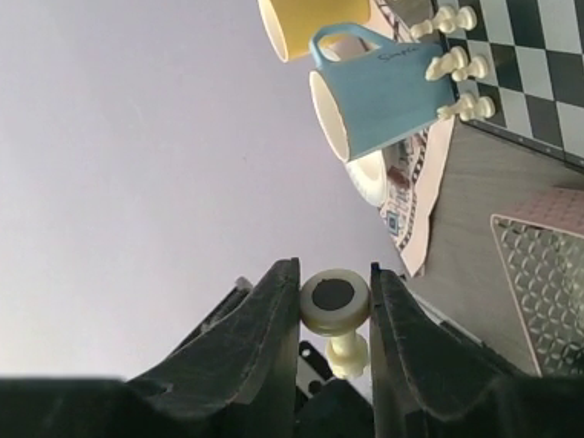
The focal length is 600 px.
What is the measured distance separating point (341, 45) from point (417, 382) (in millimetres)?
669

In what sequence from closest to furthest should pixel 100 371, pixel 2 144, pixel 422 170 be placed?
1. pixel 422 170
2. pixel 2 144
3. pixel 100 371

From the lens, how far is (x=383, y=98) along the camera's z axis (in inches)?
18.44

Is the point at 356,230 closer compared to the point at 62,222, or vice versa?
the point at 62,222

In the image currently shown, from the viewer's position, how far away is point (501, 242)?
16.66 inches

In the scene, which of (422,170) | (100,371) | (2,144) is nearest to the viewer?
(422,170)

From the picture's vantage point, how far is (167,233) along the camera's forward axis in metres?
0.980

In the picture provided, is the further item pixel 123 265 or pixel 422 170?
pixel 123 265

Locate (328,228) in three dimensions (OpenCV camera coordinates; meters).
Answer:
(0.063, 0.016, 1.013)

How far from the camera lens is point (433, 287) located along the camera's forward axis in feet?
2.726

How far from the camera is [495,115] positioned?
420 mm

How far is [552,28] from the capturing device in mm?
315

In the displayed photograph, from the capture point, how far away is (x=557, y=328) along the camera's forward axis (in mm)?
440

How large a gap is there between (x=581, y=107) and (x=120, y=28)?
2.531 feet

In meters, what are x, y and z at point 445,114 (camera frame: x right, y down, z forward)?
(0.116, -0.079, 0.442)

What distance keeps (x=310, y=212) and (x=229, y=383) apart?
932mm

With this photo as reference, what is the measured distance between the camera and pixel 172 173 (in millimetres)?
966

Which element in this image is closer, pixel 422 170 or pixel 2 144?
pixel 422 170

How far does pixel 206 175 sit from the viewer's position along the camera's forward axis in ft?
3.193

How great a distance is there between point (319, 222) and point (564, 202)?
65.6 centimetres

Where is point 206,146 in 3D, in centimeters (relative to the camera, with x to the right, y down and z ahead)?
(-13.5, -11.6, 96.6)

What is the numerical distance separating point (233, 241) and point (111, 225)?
0.191 meters

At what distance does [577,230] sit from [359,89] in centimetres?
21.1
